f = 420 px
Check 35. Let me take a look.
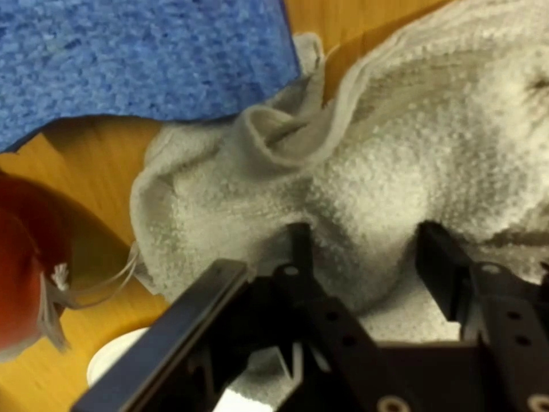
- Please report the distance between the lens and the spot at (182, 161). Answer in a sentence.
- Seen from the camera, the spot at (182, 161) lies at a depth of 152 mm.
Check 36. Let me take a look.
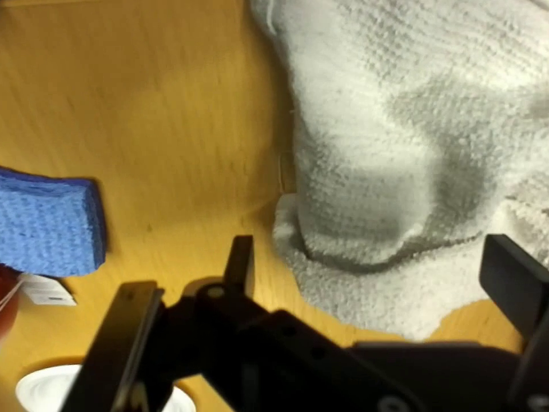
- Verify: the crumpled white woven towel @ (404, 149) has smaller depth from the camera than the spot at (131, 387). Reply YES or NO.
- NO
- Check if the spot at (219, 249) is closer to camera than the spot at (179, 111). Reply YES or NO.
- NO
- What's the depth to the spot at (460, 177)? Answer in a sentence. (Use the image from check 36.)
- From where the picture was taken, the spot at (460, 177) is about 191 mm away.
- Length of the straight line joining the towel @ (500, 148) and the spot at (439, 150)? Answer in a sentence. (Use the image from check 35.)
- The direct distance between the towel @ (500, 148) and the spot at (439, 150) works out to 17 mm.
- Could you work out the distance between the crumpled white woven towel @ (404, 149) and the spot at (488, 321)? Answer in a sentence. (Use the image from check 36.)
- The segment joining the crumpled white woven towel @ (404, 149) and the spot at (488, 321) has a length of 191 mm.
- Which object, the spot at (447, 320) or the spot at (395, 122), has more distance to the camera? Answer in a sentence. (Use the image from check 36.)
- Seen from the camera, of the spot at (447, 320) and the spot at (395, 122) the further one is the spot at (447, 320).
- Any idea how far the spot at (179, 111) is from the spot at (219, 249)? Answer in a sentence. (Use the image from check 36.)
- distance from the spot at (179, 111) to the spot at (219, 249) is roughly 100 mm
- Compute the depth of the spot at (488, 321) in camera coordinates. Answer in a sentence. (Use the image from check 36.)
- From where the picture was taken, the spot at (488, 321) is about 310 mm away.
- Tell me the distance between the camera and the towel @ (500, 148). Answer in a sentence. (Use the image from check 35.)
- Measured from the camera, the towel @ (500, 148) is 122 mm away.
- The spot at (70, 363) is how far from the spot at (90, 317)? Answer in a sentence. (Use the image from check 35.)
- The spot at (90, 317) and the spot at (70, 363) are 59 mm apart.
